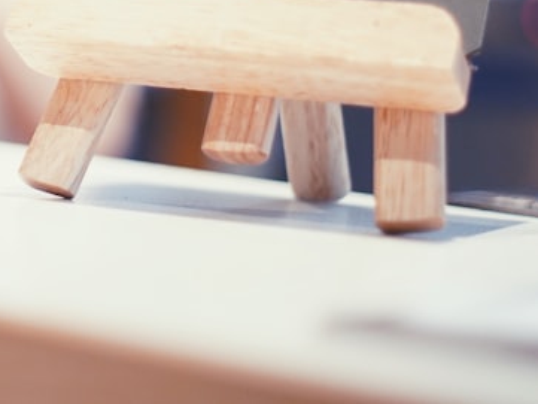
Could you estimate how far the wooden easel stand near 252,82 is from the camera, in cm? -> approx. 69 centimeters
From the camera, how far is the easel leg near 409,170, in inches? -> approx. 27 inches
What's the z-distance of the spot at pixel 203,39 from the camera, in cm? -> approx. 68 centimeters
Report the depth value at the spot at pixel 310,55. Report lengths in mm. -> approx. 674 millimeters
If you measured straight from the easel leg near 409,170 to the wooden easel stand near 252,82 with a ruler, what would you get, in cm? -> approx. 5 centimeters
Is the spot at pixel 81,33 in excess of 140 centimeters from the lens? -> nope
